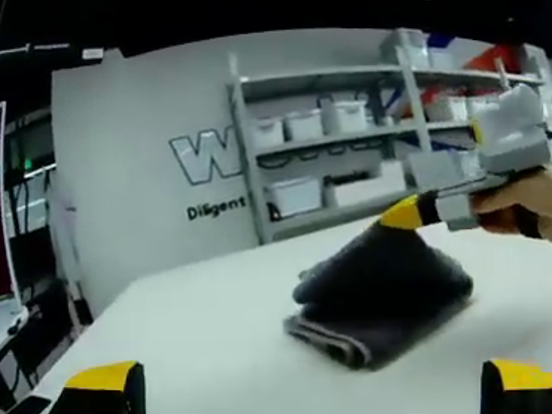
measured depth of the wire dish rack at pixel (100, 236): wire dish rack not visible
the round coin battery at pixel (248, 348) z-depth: not in view
distance camera to the surface at (110, 169): 2.47 meters
grey towel (x, y): (377, 303)
farther target (the surface at (151, 174), the surface at (335, 93)): the surface at (335, 93)
